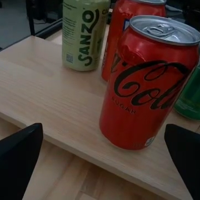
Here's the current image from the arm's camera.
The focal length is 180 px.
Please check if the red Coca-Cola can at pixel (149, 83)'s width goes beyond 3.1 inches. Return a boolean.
false
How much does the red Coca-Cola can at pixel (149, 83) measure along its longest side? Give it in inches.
5.0
